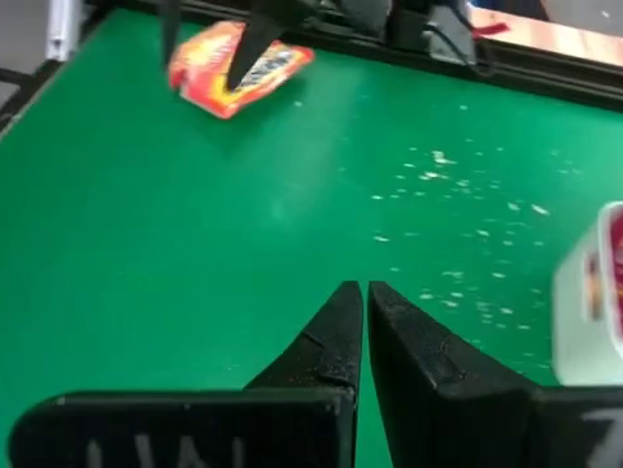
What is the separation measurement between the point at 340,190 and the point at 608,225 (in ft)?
0.69

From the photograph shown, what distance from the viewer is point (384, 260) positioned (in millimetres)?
350

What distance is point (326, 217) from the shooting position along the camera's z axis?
36.9 cm

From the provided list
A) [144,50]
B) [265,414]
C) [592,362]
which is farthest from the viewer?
[144,50]

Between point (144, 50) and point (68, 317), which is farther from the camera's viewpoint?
point (144, 50)

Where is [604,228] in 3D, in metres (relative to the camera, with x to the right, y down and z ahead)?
(0.206, -0.004, 0.287)

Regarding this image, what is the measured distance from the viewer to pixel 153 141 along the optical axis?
403mm

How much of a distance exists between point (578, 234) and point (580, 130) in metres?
0.16

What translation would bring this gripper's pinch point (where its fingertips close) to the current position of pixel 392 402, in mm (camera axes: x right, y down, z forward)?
(0, 13, -30)

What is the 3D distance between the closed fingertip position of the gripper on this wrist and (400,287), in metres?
0.24

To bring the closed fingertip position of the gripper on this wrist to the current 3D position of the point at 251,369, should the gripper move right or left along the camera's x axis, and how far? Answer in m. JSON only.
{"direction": "left", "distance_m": 0.057}

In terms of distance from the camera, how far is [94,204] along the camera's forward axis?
359 millimetres

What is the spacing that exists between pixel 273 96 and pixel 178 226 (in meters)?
0.18

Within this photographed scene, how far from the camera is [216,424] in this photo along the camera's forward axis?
0.04m

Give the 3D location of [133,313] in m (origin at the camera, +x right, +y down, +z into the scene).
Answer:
(-0.128, 0.057, 0.310)

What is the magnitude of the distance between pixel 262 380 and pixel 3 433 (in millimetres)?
287

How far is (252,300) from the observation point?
321 millimetres

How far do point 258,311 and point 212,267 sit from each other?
2.07 inches

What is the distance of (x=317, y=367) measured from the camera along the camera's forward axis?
0.07 metres

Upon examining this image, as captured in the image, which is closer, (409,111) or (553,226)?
(553,226)

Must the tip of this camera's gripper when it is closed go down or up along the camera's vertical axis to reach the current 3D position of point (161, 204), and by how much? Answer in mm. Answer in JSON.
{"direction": "up", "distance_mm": 43}

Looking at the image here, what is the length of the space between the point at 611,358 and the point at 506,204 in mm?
181

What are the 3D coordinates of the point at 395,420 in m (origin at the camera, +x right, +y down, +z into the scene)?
(0.016, 0.035, 0.078)

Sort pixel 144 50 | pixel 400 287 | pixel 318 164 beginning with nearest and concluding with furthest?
pixel 400 287, pixel 318 164, pixel 144 50

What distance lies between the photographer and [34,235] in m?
0.34

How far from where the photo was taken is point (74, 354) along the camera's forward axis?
0.29m

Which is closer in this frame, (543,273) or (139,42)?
(543,273)
